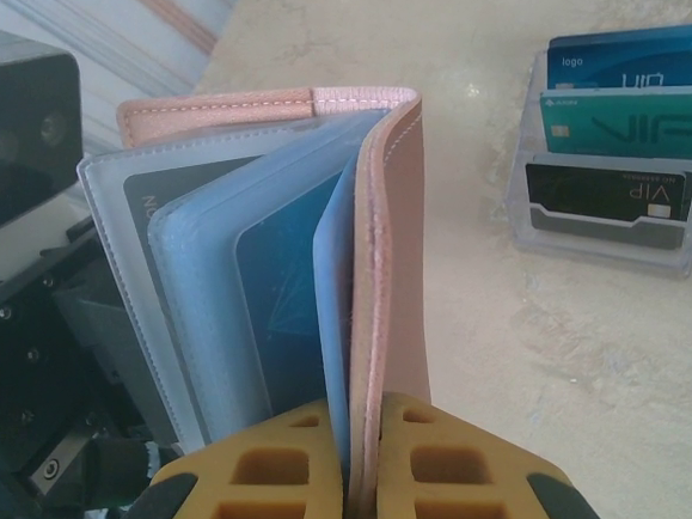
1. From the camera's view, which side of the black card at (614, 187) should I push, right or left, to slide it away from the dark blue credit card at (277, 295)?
left
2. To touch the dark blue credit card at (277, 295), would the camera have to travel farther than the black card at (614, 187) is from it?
no
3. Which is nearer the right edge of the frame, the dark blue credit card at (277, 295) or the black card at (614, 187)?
the black card
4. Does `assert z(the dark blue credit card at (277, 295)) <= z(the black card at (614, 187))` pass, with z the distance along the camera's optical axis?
yes
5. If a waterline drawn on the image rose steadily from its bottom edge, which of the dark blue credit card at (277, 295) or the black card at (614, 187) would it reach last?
the black card
